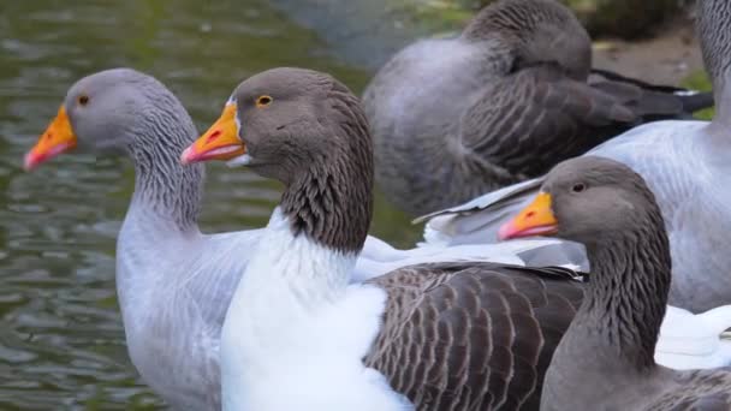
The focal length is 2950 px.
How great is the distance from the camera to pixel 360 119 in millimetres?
10398

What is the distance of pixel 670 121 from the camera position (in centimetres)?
1385

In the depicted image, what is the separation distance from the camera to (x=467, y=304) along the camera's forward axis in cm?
1011

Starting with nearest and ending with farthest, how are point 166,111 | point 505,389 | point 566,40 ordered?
point 505,389 < point 166,111 < point 566,40

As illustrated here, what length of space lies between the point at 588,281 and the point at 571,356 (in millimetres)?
894

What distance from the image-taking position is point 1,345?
14.2 metres

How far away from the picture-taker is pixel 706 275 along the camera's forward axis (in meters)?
12.8

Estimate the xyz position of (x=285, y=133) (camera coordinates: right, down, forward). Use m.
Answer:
(-0.28, -0.25, 10.28)

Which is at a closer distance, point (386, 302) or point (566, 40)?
point (386, 302)

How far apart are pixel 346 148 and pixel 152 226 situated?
2263 mm

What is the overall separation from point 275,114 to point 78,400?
340 centimetres

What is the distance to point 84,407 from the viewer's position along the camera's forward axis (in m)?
13.2

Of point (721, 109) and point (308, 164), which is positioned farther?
point (721, 109)

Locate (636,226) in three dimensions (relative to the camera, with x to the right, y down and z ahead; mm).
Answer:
(864, 67, 9414)

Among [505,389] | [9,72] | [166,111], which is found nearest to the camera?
[505,389]

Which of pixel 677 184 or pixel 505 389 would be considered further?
pixel 677 184

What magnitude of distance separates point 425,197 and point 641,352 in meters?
6.99

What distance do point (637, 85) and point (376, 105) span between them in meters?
1.57

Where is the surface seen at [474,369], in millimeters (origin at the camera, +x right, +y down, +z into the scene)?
(364, 549, 9883)

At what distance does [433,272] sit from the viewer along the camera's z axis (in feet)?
34.8

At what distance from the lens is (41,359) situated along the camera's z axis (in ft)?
45.9

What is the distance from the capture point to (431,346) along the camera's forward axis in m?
9.91

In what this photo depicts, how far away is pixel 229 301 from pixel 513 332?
5.64 feet
